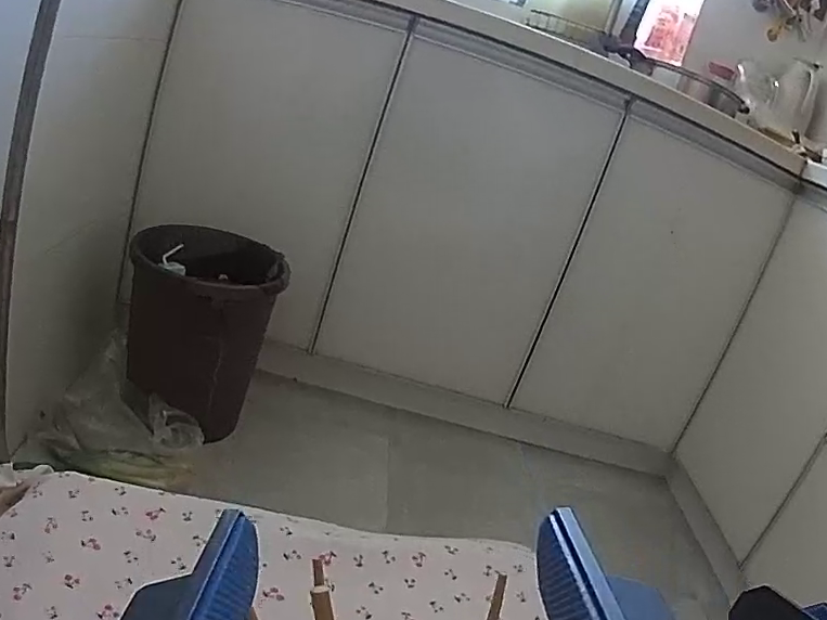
Toward the dark bin at pixel column 198, row 325: does the cherry-print cloth at pixel column 12, row 565 go closer to the camera or farther from the camera? Answer: Farther.
Compared with 10 cm, is the dark bin at pixel column 198, row 325 wider? Answer: Yes.
To get the dark bin at pixel column 198, row 325 to the cherry-print cloth at pixel column 12, row 565, which way does it have to go in the frame: down or up? Answer: Down.
